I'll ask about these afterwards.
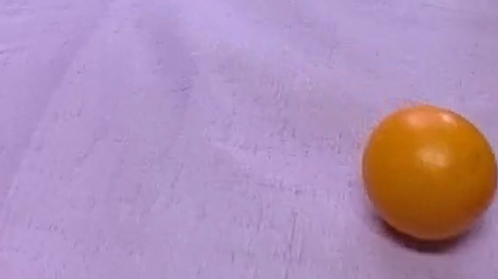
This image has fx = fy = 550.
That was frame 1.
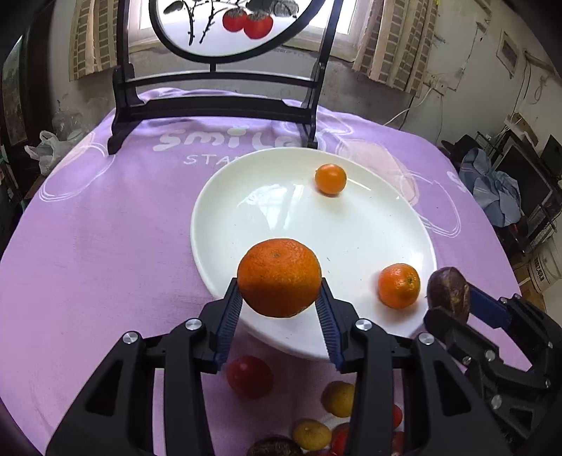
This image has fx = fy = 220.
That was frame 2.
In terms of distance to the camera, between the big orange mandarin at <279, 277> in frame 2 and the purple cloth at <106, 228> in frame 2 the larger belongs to the purple cloth.
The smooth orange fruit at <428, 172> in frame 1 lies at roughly 0.138 metres from the camera.
